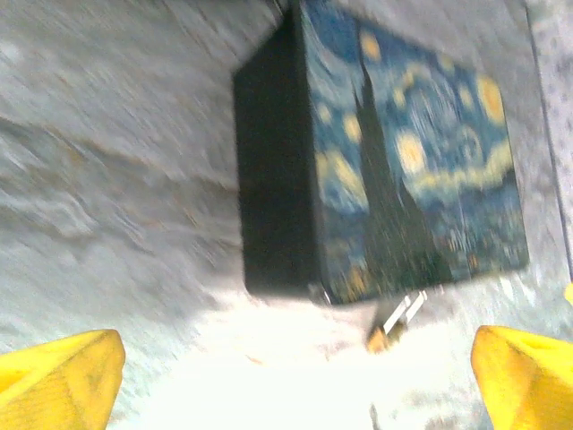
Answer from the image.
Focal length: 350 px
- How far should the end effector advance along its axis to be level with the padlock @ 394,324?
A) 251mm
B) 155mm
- B
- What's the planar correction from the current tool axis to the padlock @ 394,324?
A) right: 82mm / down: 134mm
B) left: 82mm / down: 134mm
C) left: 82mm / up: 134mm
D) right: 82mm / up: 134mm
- A
